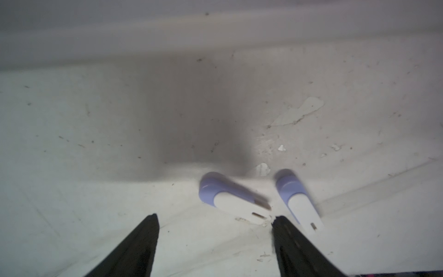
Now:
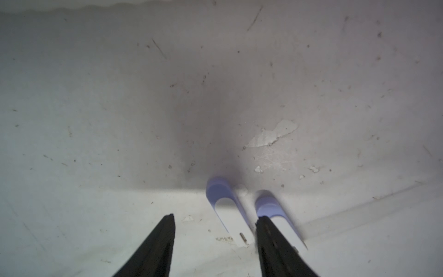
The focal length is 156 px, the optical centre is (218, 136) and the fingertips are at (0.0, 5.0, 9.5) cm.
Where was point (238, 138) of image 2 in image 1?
[264, 116]
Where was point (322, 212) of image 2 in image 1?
[340, 190]
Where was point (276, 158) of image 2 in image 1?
[300, 136]
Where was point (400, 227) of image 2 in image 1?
[410, 202]
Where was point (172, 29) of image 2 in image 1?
out of view
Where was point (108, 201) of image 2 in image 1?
[127, 184]
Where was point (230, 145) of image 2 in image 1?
[255, 123]
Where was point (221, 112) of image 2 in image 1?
[248, 89]
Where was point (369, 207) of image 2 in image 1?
[384, 184]
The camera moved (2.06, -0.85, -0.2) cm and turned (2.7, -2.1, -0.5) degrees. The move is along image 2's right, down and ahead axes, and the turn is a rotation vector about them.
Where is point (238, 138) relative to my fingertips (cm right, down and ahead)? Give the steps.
Match in image 1: (264, 116)
Lens distortion: small
With the camera's turn undone = (264, 116) rotated by (-2.7, 2.1, 0.5) degrees = (270, 124)
Shift in x = 270 - 238 = 32 px
Pixels from centre = 270 - 218 = 52 px
Depth = (focal length × move right - pixels from centre × move ahead) / shift = (156 × 2.06 - 52 × (-0.2)) / 32 = (321.36 - (-10.4)) / 32 = 331.76 / 32 = 10.4 cm
Right of the camera = (x - centre x) × depth / focal length = (238 - 218) × 10.4 / 156 = 1.3 cm
Down from the camera = (y - centre y) × depth / focal length = (138 - 136) × 10.4 / 156 = 0.1 cm
Offset = (right, down, depth) - fingertips = (1.3, 0.1, 10.4) - (0.0, 5.0, 9.5) = (1.3, -4.9, 0.9) cm
If I closed now, would that point be between the fingertips? no
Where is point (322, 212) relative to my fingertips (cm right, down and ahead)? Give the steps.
Match in image 1: (340, 190)
Lens distortion: small
With the camera's turn undone = (340, 190) rotated by (-2.7, 2.1, 0.5) degrees = (351, 201)
Shift in x = 351 - 322 = 29 px
Pixels from centre = 351 - 218 = 133 px
Depth = (focal length × move right - pixels from centre × move ahead) / shift = (156 × 2.06 - 133 × (-0.2)) / 29 = (321.36 - (-26.6)) / 29 = 347.96 / 29 = 12.0 cm
Right of the camera ≈ 8.1 cm
Down from the camera ≈ 5.5 cm
Offset = (right, down, depth) - fingertips = (8.1, 5.5, 12.0) - (0.0, 5.0, 9.5) = (8.1, 0.5, 2.5) cm
If I closed now, would that point be between the fingertips? no
